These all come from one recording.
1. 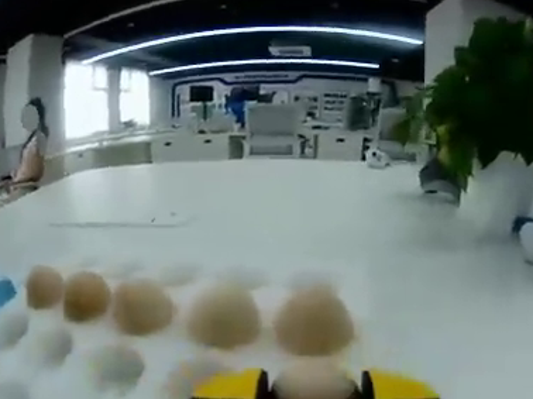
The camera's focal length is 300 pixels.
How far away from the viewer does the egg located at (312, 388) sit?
9.1 centimeters
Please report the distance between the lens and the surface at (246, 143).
250.7 centimeters
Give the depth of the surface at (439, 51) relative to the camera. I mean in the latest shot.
269.3 centimeters
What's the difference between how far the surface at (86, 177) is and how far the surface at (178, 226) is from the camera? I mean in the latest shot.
49.6 centimeters
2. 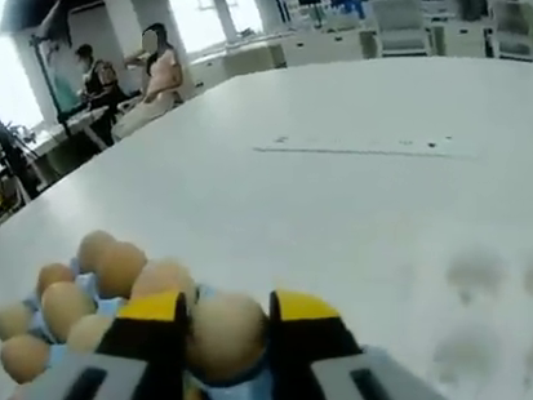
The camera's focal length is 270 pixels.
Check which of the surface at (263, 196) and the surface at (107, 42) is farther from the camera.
the surface at (107, 42)
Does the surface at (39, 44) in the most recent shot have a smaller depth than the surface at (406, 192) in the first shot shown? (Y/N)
N
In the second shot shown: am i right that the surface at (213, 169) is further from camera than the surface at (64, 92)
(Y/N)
N
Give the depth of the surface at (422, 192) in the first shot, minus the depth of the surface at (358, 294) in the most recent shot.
40.4 centimeters
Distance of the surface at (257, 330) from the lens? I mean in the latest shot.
9.8 centimeters
